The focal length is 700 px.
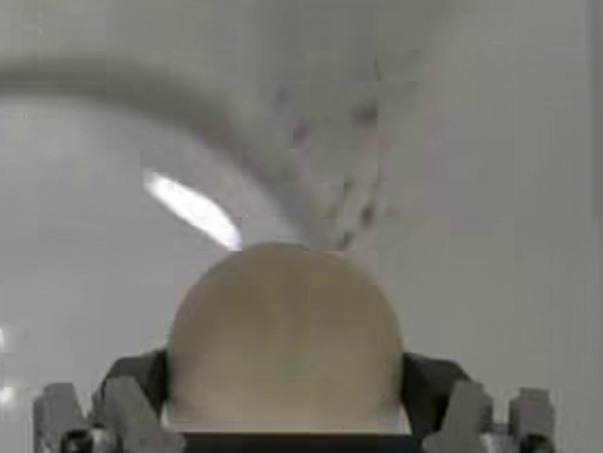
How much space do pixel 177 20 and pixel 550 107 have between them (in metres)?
0.216

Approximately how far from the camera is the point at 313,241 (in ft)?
1.181

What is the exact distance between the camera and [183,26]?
1.152 feet

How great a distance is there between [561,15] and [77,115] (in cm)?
27.6

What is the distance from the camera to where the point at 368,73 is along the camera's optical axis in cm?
37.8

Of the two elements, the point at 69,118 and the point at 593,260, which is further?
the point at 593,260

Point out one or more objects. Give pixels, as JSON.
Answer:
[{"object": "baozi", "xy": [281, 337]}]

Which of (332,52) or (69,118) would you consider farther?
(332,52)

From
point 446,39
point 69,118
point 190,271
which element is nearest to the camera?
point 69,118

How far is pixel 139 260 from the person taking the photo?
34.8cm

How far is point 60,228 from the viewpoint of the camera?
1.104 feet

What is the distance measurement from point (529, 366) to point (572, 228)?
0.273ft

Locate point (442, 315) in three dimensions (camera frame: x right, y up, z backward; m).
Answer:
(0.078, -0.049, -0.397)

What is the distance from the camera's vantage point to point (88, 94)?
327 millimetres

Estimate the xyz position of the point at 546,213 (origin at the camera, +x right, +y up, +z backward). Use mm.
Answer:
(139, 8, -408)

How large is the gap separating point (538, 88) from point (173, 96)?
0.680ft

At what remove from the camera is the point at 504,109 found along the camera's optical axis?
1.307ft

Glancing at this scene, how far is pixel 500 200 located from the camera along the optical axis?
40.1 cm
